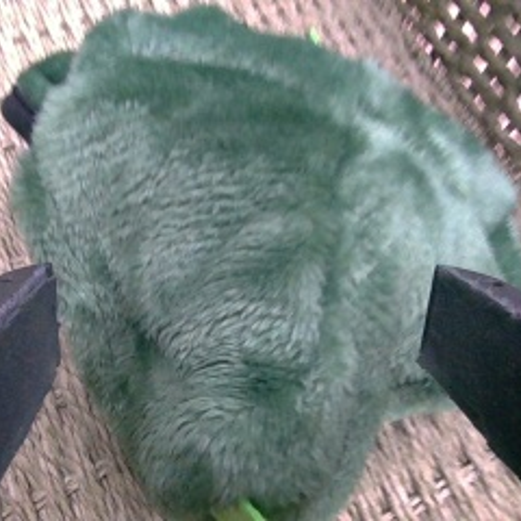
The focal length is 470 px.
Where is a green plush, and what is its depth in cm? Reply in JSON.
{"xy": [261, 272], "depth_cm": 10.1}
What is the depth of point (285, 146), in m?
0.107
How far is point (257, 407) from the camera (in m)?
0.099
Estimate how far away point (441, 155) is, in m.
0.126
